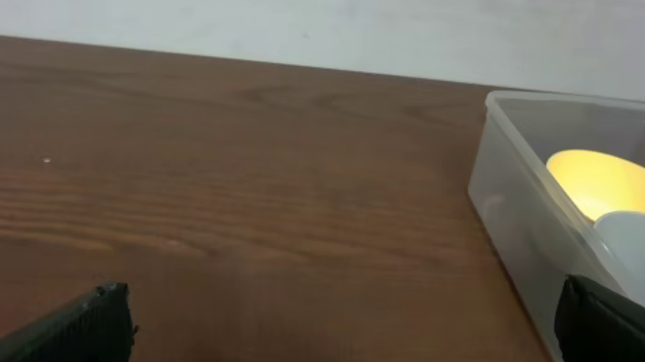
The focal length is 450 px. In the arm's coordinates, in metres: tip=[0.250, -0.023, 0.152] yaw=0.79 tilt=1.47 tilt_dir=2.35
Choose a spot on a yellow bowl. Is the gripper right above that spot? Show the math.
Yellow bowl: pixel (608, 184)
Going straight down, the gripper lands: below the image
Error right in the image ≈ 0.244 m
Error up in the image ≈ 0.231 m
Image right, in the arm's axes = (cos(yaw), sin(yaw)) = (cos(0.79), sin(0.79)) = (0.704, 0.710)
Image up, in the arm's axes = (-sin(yaw), cos(yaw)) = (-0.710, 0.704)
Move = error right * image right + error up * image up = 0.244 * (0.704, 0.710) + 0.231 * (-0.710, 0.704) = (0.008, 0.336) m
New position = tip + move = (0.250, -0.023) + (0.008, 0.336) = (0.258, 0.313) m
Distance to move = sqrt(0.008^2 + 0.336^2) = 0.336 m
Lined up (within 0.02 m)? 0.336 >= 0.02, so no
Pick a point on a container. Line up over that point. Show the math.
Container: pixel (541, 124)
Going straight down, the gripper lands: below the image
Error right in the image ≈ 0.190 m
Error up in the image ≈ 0.270 m
Image right, in the arm's axes = (cos(yaw), sin(yaw)) = (cos(0.79), sin(0.79)) = (0.704, 0.710)
Image up, in the arm's axes = (-sin(yaw), cos(yaw)) = (-0.710, 0.704)
Move = error right * image right + error up * image up = 0.190 * (0.704, 0.710) + 0.270 * (-0.710, 0.704) = (-0.058, 0.325) m
New position = tip + move = (0.250, -0.023) + (-0.058, 0.325) = (0.192, 0.302) m
Distance to move = sqrt((-0.058)^2 + 0.325^2) = 0.330 m
Lined up already (within 0.02 m)? 0.330 >= 0.02, so no
